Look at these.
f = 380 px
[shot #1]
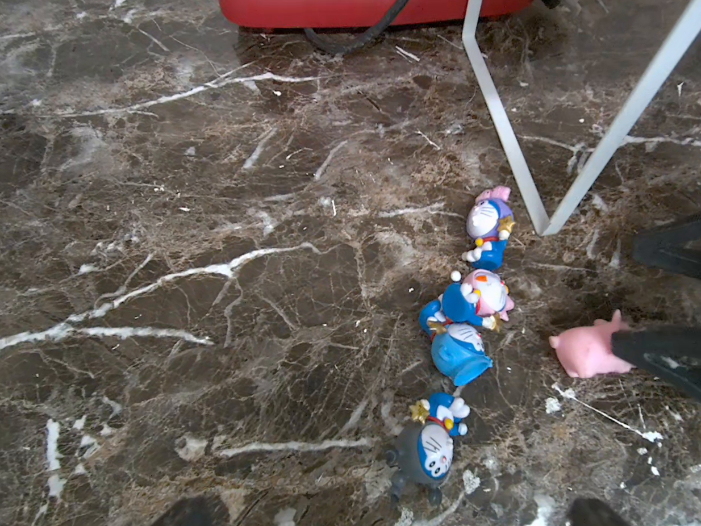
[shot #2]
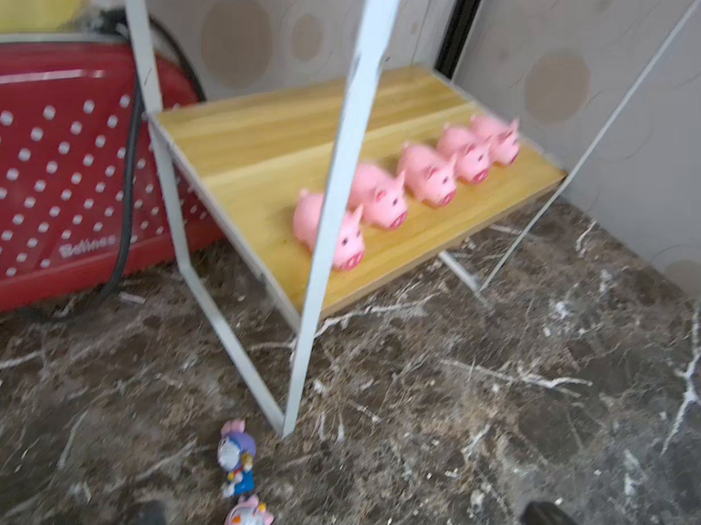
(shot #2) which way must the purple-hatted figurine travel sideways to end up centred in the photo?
right
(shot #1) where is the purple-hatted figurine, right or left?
right
